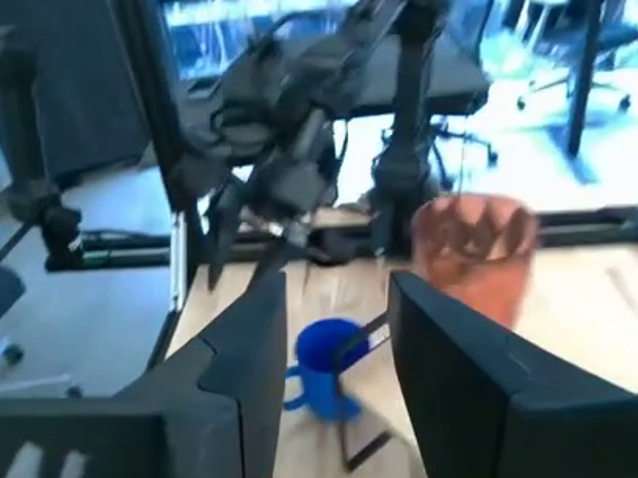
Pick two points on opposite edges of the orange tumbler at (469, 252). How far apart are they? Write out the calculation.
True span ≈ 8.9 cm
Edges: (412, 238), (529, 268)
Span in the image = sqrt((529 - 412)^2 + (268 - 238)^2) = 121 px
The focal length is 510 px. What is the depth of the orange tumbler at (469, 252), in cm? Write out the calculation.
Depth = focal length * true span / span in the image = 510 * 8.9 / 121 = 37.5 cm
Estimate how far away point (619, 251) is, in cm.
78.2
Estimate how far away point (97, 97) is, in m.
2.984
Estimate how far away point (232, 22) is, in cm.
369.6
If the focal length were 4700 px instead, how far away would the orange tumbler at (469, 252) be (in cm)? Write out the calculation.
Depth = focal length * true span / span in the image = 4700 * 8.9 / 121 = 345.7 cm
